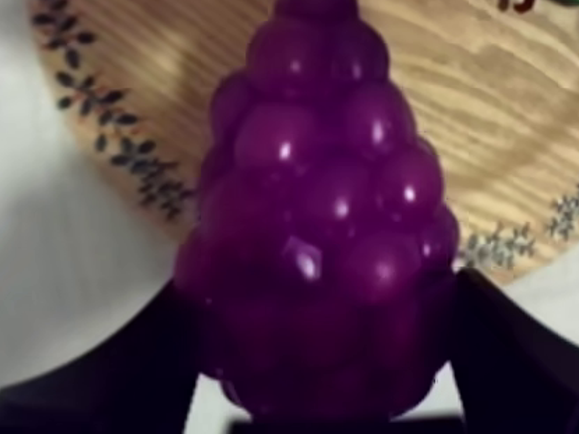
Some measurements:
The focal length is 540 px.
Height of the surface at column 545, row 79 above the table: 0 mm
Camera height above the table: 232 mm
